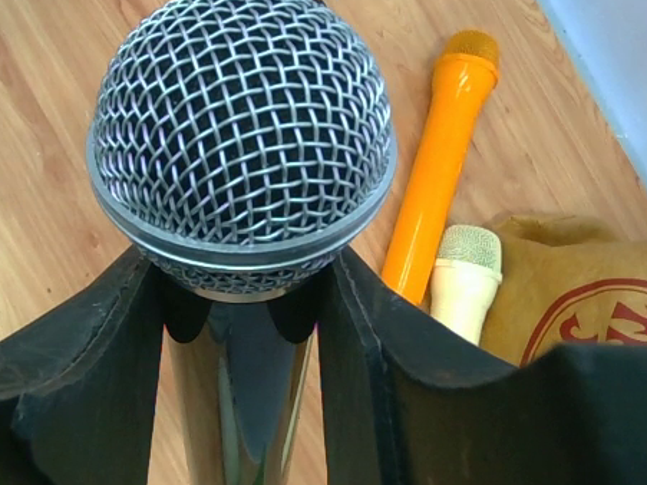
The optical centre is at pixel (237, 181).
Input: From the gripper camera's point of view, where exactly is the orange cylinder? Please answer with x, y, z in inches using the axes x right, y forward, z up.
Output: (6.6, 17.9, 3.3)
Input: Determine the vector, in inches, from the camera's origin to the microphone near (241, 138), with components along x right, y forward, z up.
Output: (0.0, 3.3, 0.2)
